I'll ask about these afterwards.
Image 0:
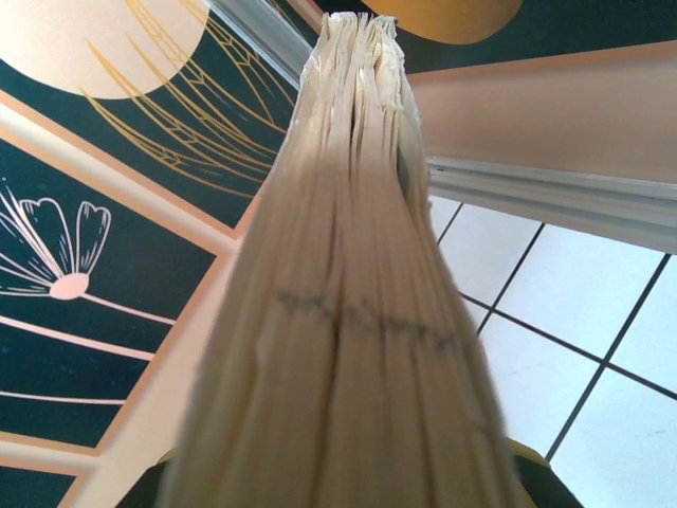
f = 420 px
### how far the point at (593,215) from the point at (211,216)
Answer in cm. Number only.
43.9

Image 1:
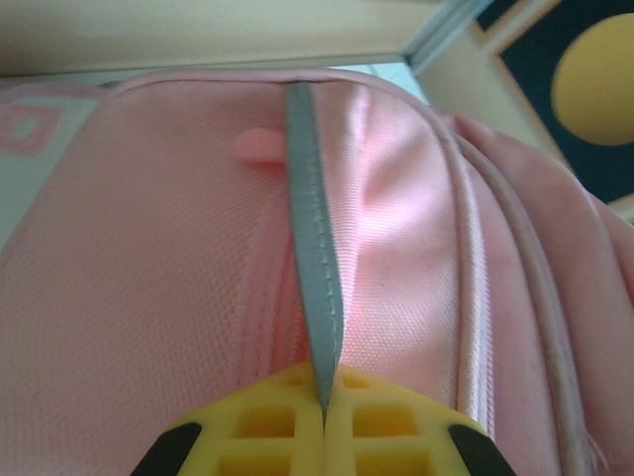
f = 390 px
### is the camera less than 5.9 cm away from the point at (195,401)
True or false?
false

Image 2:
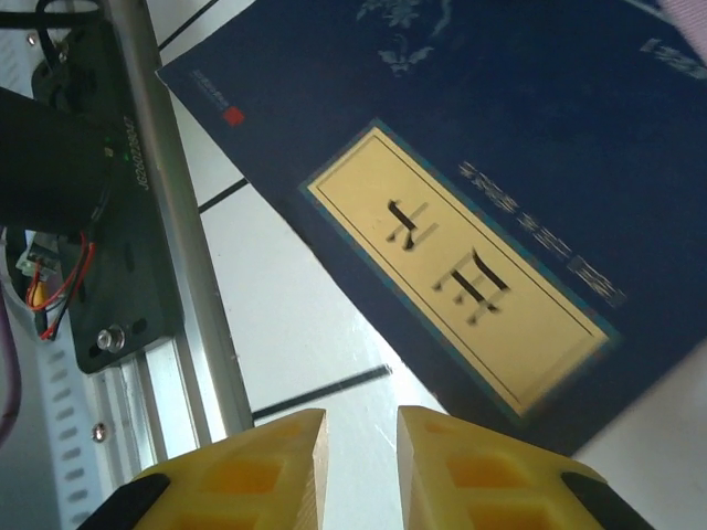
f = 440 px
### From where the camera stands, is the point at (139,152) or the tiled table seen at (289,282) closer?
tiled table seen at (289,282)

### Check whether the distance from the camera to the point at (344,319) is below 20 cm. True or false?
true

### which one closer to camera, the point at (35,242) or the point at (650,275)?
point at (650,275)

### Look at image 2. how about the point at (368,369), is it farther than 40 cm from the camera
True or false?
false

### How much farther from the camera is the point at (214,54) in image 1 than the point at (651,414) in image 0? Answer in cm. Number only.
22.8

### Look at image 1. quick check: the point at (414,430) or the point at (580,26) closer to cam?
point at (414,430)

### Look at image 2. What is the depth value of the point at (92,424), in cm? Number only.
23.0

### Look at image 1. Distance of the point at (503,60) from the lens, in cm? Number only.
66.2

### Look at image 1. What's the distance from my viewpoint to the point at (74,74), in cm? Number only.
40.1

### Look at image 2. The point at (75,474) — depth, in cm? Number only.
23.4

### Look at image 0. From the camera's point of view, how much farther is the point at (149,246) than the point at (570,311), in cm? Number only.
19.9

